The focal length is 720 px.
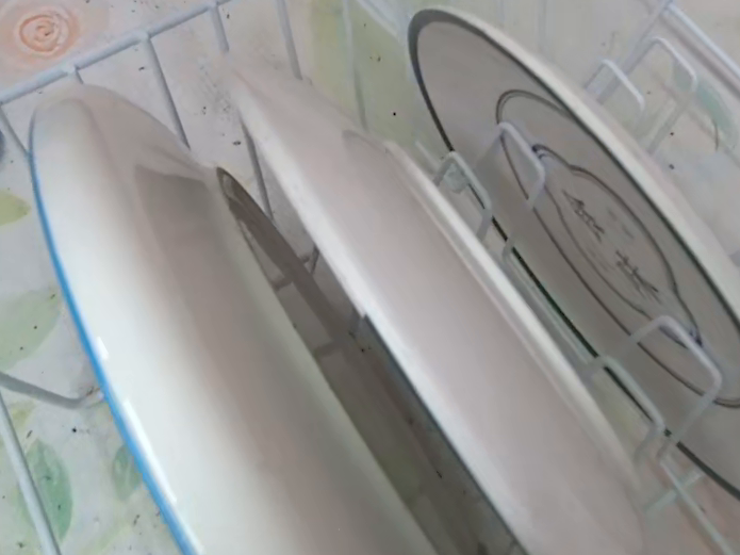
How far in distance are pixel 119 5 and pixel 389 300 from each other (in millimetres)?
322

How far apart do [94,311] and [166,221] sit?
0.027 meters

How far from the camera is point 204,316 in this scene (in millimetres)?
114

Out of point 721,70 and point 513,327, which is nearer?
point 513,327

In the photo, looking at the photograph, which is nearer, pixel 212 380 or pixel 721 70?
pixel 212 380

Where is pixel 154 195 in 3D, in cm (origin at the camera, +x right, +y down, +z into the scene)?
(-4.1, -1.4, 13.0)

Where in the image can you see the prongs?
(671,326)

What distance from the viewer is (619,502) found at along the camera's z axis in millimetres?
157

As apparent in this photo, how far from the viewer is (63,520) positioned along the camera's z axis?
0.898ft

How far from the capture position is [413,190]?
161 millimetres

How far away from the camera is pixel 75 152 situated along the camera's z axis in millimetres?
125

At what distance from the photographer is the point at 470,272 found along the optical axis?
0.154 meters

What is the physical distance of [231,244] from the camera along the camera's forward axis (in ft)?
0.471

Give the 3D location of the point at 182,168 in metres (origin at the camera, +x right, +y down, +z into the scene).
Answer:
(-0.041, -0.022, 0.152)

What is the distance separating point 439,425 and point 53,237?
0.227 ft

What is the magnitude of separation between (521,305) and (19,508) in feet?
0.715

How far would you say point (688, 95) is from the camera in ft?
1.245
